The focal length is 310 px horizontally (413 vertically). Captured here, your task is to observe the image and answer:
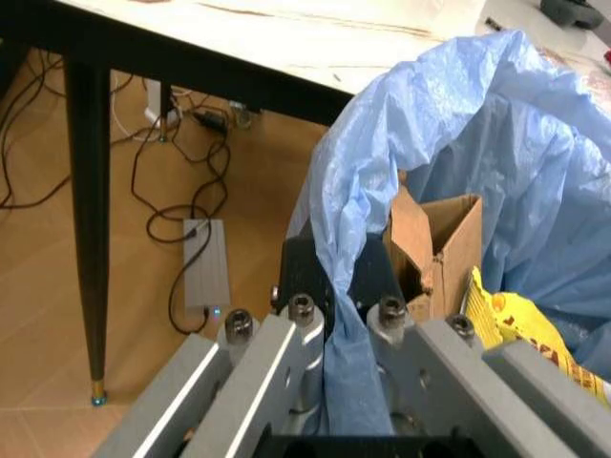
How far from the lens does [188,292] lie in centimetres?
92.6

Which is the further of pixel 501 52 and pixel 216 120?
pixel 216 120

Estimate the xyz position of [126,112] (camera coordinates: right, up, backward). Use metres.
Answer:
(-0.713, 0.363, -1.237)

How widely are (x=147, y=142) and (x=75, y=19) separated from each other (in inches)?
41.04

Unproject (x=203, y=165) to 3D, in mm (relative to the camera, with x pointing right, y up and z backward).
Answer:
(-398, 200, -1232)

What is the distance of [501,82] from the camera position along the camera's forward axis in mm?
159

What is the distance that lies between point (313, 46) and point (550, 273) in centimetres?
26.1

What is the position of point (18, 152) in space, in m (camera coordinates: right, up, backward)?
(-0.935, 0.198, -1.006)

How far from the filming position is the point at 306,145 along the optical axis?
1493 millimetres

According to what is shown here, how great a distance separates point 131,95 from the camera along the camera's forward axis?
4.228ft

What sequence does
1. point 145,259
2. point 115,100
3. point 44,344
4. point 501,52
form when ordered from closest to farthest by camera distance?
point 501,52 < point 44,344 < point 145,259 < point 115,100

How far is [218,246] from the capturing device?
1.031 metres

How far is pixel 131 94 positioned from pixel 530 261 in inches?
57.57

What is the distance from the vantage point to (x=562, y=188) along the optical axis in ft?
0.585

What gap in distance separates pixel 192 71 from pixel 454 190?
24.0cm

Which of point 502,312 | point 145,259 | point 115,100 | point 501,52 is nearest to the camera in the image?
point 501,52

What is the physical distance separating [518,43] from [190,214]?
108.1 centimetres

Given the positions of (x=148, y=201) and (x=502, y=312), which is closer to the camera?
(x=502, y=312)

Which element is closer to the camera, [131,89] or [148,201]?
[148,201]

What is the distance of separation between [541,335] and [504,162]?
0.075m

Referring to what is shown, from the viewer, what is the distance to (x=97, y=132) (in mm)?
384

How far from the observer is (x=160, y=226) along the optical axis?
3.411ft

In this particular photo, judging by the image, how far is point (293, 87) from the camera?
30.7cm
